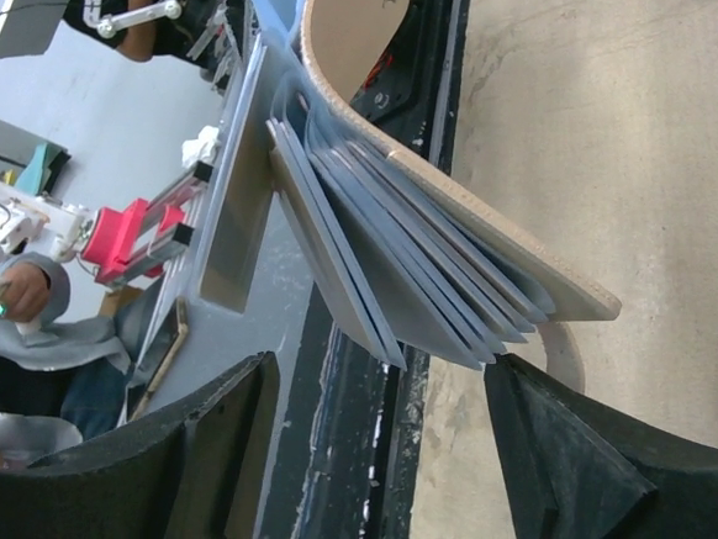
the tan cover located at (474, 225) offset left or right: 19 mm to the right
